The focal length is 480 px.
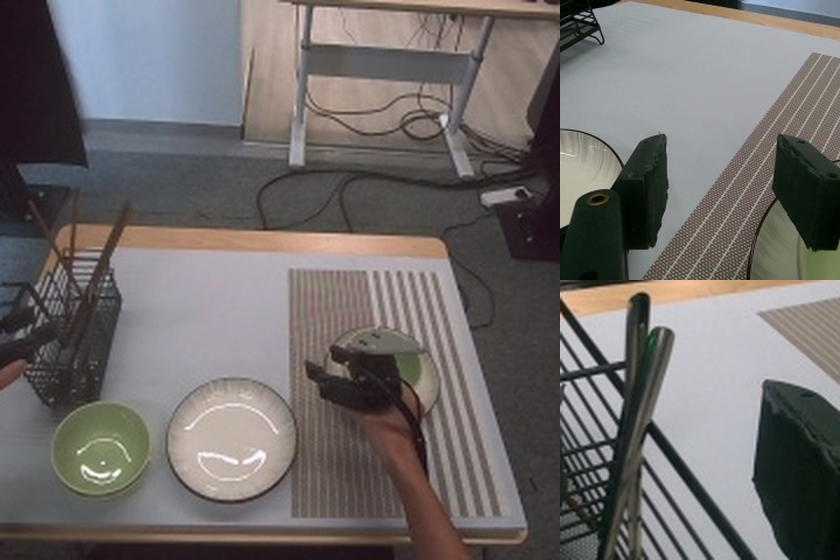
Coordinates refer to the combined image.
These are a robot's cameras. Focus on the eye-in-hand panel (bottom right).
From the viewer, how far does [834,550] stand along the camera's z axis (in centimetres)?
8.5

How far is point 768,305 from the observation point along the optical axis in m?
0.56

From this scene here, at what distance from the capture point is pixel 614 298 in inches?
20.49

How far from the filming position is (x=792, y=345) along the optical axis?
0.51 meters

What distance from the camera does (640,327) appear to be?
172 mm

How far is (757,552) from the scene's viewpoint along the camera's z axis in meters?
0.31

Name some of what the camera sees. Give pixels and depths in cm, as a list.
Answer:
- upright spoon handle [638,420]: 17.7 cm

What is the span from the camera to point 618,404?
38.1 cm

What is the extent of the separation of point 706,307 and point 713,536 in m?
0.29

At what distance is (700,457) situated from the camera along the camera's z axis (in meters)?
0.36

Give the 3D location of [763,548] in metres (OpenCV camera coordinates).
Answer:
(0.040, 0.082, 0.315)

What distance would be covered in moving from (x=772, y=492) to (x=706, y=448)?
26.5 centimetres

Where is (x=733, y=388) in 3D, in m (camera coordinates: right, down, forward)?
(0.027, -0.027, 0.431)

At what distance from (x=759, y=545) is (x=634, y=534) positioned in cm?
14.3
